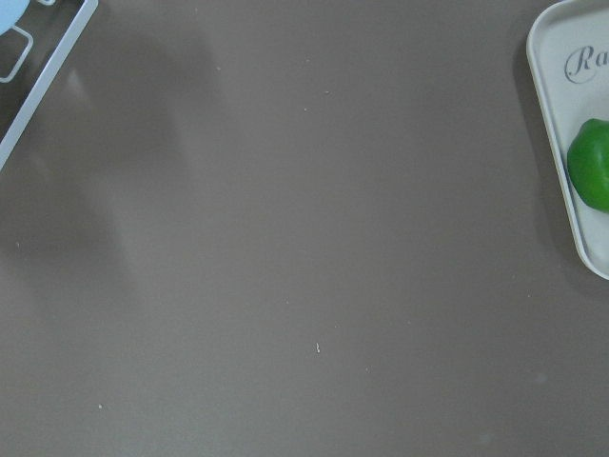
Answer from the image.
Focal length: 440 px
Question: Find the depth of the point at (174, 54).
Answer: about 36.2 centimetres

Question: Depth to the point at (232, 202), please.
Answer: about 36.1 centimetres

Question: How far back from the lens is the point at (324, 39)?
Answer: about 35.6 centimetres

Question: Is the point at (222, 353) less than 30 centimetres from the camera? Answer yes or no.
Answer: no

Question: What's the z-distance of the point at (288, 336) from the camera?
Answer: about 36.0 centimetres

